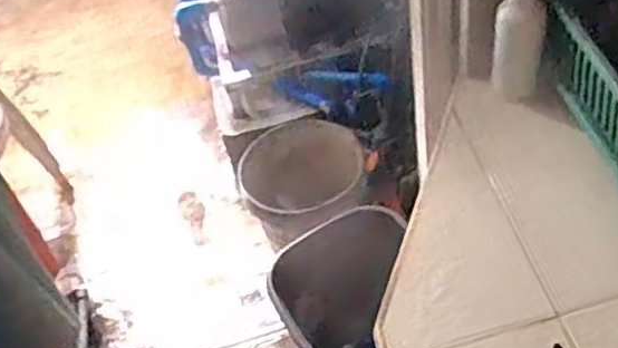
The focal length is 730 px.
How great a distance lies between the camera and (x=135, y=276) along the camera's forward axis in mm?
2033

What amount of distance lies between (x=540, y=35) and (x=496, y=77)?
0.296 ft

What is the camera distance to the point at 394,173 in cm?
186.4

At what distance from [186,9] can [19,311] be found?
87.3cm

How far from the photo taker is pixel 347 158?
1782 millimetres

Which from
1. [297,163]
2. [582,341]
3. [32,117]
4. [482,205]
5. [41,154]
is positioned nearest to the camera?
[582,341]

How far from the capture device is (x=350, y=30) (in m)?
1.881

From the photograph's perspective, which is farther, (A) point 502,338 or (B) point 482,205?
(B) point 482,205

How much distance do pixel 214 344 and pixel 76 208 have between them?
25.93 inches

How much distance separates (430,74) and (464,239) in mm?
344

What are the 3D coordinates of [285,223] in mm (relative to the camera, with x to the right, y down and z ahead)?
(-55, 120, 1804)

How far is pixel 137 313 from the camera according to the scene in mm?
1954

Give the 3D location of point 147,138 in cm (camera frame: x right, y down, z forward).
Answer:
(-50.0, -11.1, 237.0)

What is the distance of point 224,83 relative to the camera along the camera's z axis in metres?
2.003

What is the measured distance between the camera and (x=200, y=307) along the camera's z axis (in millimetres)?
1938

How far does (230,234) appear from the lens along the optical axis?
2.056 m

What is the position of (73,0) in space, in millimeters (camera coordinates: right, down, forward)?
(-851, -633, 2770)

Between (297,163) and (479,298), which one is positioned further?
(297,163)

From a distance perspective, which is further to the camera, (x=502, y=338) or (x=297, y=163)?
(x=297, y=163)

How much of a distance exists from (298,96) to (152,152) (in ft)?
1.909

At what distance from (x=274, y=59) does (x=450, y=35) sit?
3.110 feet

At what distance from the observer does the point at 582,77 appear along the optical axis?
0.906m

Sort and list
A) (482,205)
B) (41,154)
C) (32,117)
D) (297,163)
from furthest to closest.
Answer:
(32,117)
(41,154)
(297,163)
(482,205)
